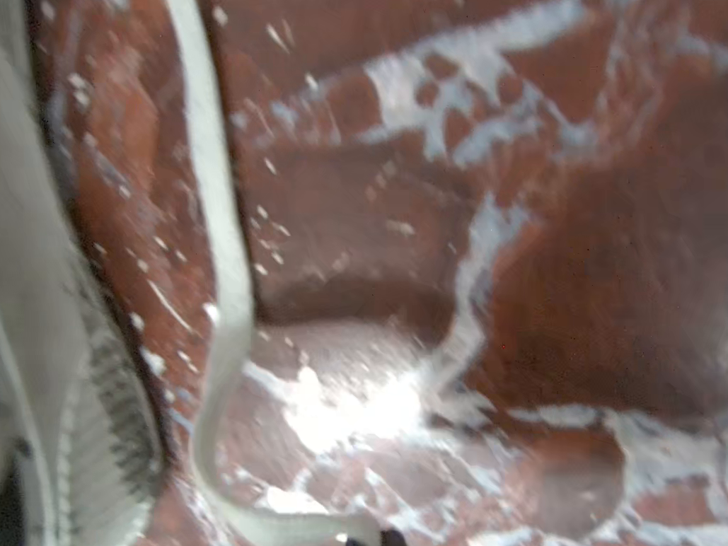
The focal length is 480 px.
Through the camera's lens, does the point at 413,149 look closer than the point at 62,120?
Yes

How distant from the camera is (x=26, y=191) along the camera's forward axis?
116 mm

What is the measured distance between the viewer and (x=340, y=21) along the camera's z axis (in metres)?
0.10

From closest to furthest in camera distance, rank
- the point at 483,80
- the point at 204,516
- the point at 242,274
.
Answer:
the point at 483,80 → the point at 242,274 → the point at 204,516

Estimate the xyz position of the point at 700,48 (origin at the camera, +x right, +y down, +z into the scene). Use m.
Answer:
(0.055, -0.034, 0.078)

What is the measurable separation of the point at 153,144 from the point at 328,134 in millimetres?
47

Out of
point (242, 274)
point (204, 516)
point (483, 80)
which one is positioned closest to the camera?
point (483, 80)

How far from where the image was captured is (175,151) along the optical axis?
11.8 centimetres

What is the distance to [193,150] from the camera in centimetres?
11.6

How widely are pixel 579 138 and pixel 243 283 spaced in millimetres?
82

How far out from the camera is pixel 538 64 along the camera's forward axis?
0.09 meters

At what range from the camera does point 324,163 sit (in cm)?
10.6

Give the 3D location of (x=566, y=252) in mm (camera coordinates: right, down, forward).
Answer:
(40, -4, 94)

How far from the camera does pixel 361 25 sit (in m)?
0.10

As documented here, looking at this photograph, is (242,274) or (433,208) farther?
(242,274)

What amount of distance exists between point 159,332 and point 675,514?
0.13 metres

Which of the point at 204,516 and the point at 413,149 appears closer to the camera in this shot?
the point at 413,149

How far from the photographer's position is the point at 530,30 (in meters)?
0.09

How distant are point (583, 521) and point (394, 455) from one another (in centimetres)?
4.6

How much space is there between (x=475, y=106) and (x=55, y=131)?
11.0cm

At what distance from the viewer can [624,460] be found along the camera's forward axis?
0.10 m

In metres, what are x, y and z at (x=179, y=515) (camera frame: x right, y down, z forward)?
(-0.061, 0.075, 0.158)

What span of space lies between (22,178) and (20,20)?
3.6 cm
